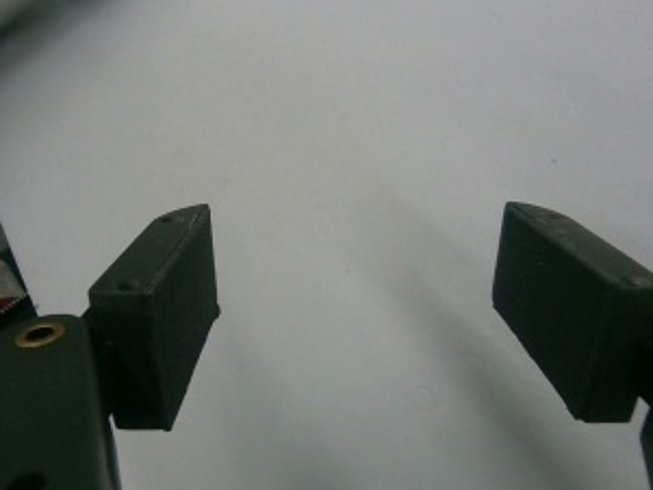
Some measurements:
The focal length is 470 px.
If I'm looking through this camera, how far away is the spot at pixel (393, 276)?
approx. 162 millimeters

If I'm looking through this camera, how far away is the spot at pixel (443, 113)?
approx. 185 millimeters

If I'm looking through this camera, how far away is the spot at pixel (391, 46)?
approx. 212 millimeters

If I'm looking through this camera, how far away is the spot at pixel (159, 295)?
approx. 75 millimeters

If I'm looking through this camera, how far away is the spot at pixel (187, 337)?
approx. 88 millimeters

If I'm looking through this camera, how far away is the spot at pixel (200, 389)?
approx. 167 millimeters

